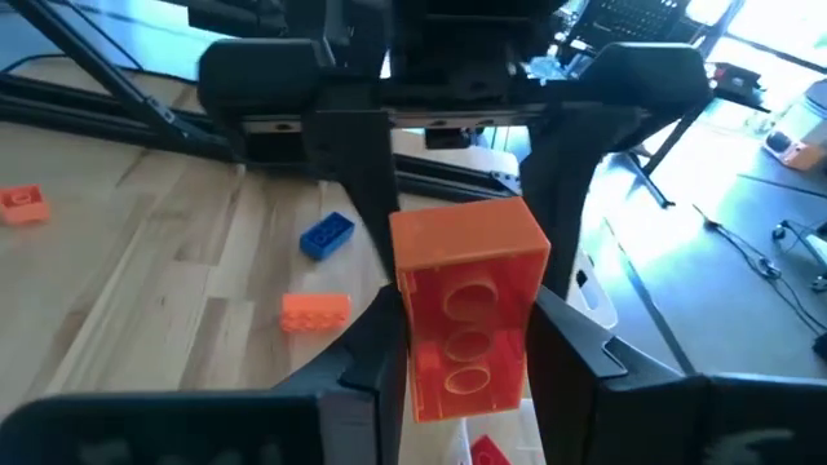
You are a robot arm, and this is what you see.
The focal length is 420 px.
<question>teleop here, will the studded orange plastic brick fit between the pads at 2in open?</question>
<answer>Yes.</answer>
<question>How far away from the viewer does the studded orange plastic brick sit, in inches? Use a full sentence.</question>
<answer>The studded orange plastic brick is at a depth of 3.6in.</answer>
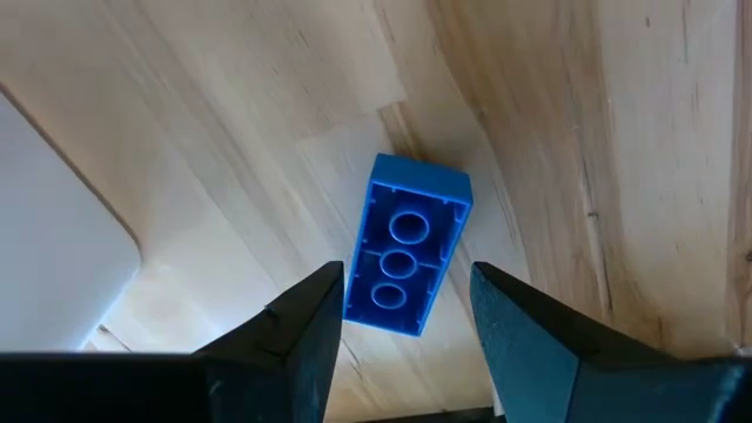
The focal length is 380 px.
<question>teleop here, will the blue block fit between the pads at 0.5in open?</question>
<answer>No.</answer>
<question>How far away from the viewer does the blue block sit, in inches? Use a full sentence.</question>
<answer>The blue block is at a depth of 5.1in.</answer>
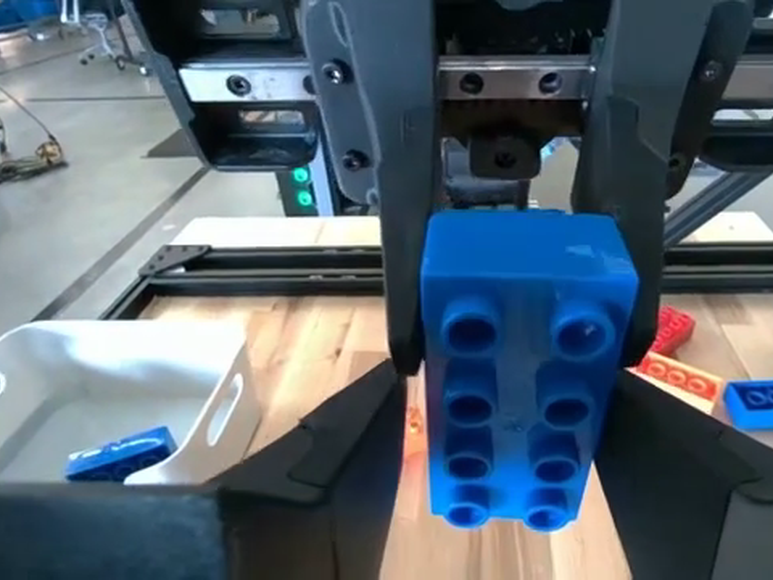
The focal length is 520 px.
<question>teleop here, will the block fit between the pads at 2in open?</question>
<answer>Yes.</answer>
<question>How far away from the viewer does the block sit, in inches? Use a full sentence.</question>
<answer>The block is at a depth of 3.4in.</answer>
